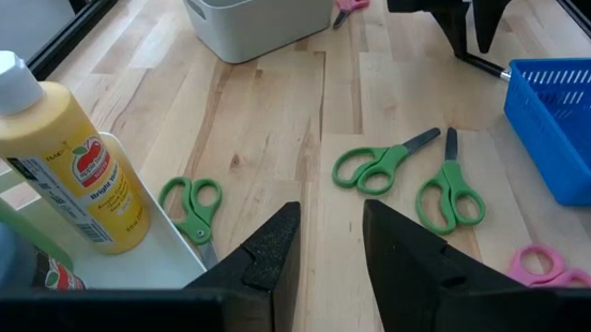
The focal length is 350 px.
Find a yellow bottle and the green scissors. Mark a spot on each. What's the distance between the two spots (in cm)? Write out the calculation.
Yellow bottle: pixel (34, 127), depth ~ 18.0 cm
Green scissors: pixel (389, 155), depth ~ 33.4 cm
Difference in the image plane ~ 22.5 cm
Depth difference = 33.4 - 18.0 = 15.4 cm
Total distance = sqrt(difference in the image plane**2 + depth difference**2) = sqrt(22.5**2 + 15.4**2) = 27.3 cm
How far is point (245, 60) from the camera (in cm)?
45.0
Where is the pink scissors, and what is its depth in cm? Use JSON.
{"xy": [560, 277], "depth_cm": 25.5}
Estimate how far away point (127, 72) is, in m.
0.450
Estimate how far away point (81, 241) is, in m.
0.285
